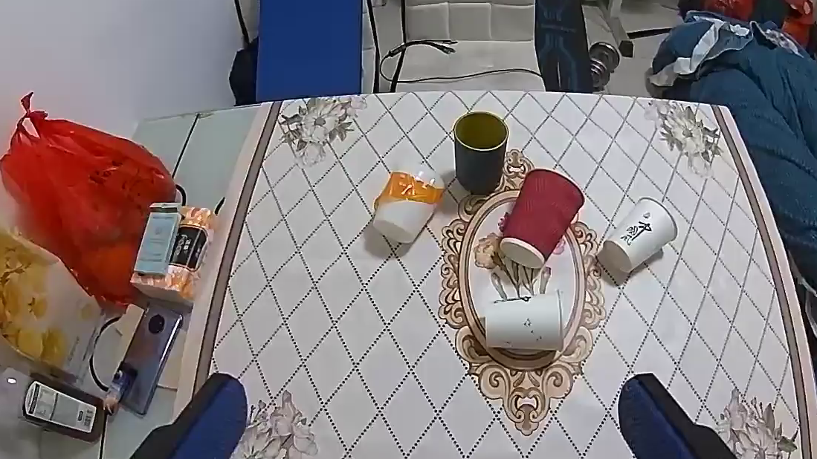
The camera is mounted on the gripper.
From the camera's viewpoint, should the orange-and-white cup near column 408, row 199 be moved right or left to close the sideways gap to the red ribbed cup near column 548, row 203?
Right.
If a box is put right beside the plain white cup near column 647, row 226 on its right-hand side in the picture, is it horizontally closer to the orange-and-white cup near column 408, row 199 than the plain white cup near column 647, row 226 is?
No.
